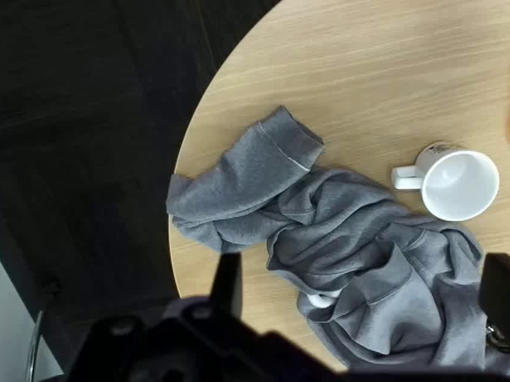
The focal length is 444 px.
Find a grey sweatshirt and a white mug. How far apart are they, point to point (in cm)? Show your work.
Grey sweatshirt: at (397, 286), depth ≈ 61.9 cm
White mug: at (455, 182), depth ≈ 61.5 cm
Difference in the image plane ≈ 16.6 cm
Depth difference = 61.9 - 61.5 = 0.4 cm
Total distance = √(difference in the image plane² + depth difference²) = √(16.6² + 0.4²) = 16.6 cm
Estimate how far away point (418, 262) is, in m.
0.642
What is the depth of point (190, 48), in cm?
130.9
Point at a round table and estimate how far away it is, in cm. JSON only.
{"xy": [382, 72], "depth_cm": 59.3}
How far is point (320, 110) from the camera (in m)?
0.617
